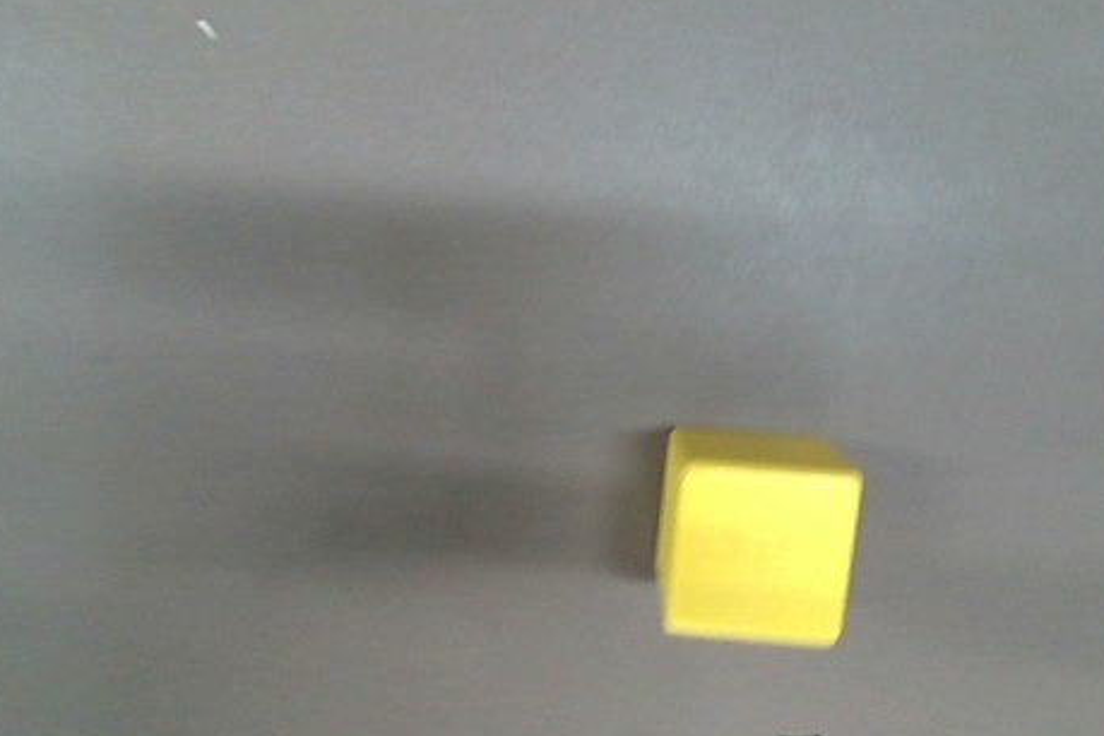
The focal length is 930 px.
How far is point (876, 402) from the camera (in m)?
0.287
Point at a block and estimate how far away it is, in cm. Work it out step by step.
Location: (758, 532)
Edge pixels: (747, 640), (767, 436)
Apparent size = √((767 − 747)² + (640 − 436)²) = 205 px
Physical size ≈ 5.9 cm
Distance from the camera = focal length × physical size ÷ apparent size = 930 × 5.9 ÷ 205 = 26.8 cm
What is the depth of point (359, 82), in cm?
27.5
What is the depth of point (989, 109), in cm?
26.8
